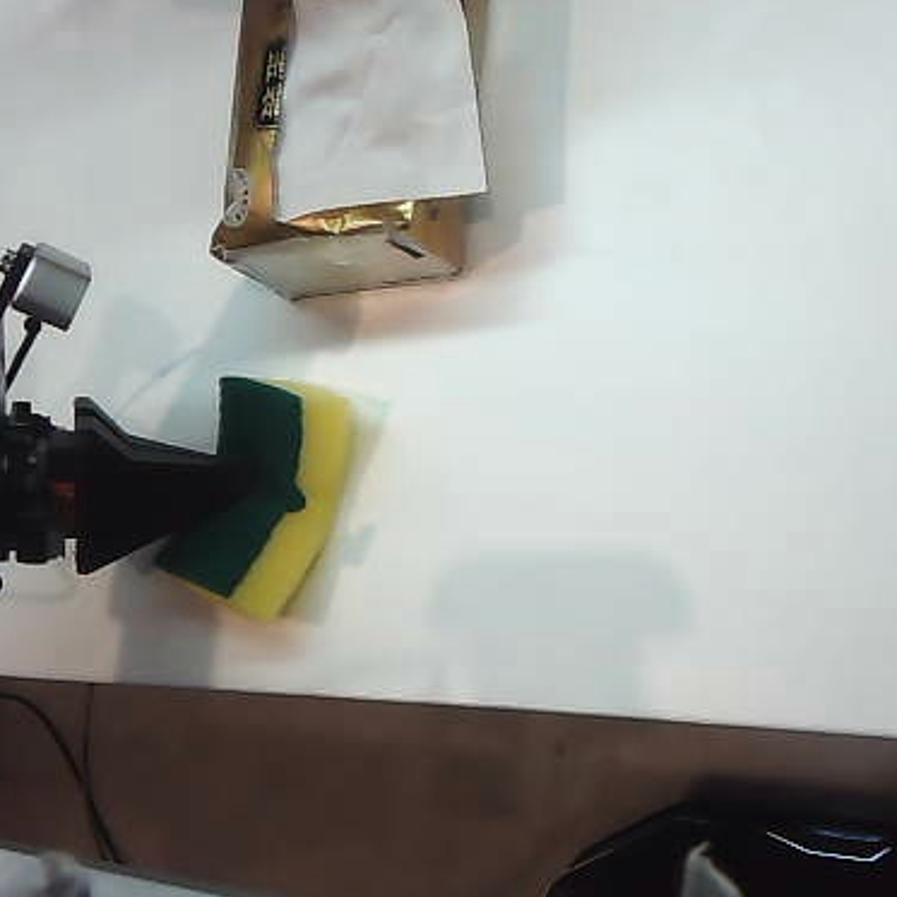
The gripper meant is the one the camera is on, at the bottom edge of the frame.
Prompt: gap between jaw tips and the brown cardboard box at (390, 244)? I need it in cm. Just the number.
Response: 35.9

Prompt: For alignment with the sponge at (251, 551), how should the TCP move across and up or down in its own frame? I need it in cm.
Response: 10.2 to the left; 20.1 down

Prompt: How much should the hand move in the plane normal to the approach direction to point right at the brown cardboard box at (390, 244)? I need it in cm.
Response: 3.9 to the left; 7.5 down

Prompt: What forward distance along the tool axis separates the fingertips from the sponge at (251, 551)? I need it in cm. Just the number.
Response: 31.4

